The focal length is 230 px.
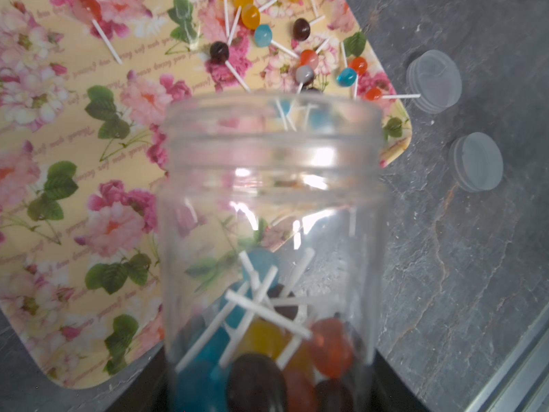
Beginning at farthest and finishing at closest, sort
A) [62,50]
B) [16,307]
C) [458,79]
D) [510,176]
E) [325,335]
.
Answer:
[510,176] > [458,79] > [62,50] > [16,307] > [325,335]

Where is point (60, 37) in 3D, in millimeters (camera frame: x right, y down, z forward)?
(-137, -100, 138)

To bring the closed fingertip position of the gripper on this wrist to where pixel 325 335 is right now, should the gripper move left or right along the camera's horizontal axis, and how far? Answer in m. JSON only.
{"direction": "right", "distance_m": 0.017}

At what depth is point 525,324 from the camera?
0.24 metres

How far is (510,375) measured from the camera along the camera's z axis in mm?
229

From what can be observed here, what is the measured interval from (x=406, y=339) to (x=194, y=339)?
19.9cm

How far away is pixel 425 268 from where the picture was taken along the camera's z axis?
21.2 centimetres

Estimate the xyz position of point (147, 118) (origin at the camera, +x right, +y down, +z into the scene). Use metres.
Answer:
(-0.086, -0.055, 0.149)

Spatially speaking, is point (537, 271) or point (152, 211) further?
point (537, 271)

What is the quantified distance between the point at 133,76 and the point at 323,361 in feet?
0.60

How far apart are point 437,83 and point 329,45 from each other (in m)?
0.12

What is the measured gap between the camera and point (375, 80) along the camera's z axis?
202 mm

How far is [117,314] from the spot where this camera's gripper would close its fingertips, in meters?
0.10

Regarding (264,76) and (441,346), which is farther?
(441,346)

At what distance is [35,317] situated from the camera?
12.0cm

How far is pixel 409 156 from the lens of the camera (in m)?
0.22

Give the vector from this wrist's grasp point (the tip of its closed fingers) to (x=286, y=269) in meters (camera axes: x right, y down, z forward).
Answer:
(0.007, -0.030, -0.026)

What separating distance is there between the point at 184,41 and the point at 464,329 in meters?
0.33

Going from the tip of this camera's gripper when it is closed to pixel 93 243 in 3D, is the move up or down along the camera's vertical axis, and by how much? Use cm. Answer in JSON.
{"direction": "up", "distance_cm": 2.7}

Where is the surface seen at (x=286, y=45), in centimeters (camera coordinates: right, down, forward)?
(1.0, -12.3, 18.5)

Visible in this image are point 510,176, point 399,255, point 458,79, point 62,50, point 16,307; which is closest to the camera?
point 16,307

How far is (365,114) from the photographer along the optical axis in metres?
0.20

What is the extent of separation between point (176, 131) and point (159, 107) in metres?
0.02

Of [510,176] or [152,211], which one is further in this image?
[510,176]

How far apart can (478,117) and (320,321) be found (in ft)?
0.99

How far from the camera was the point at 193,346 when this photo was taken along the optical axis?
65 millimetres

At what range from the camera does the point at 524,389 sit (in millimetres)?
233
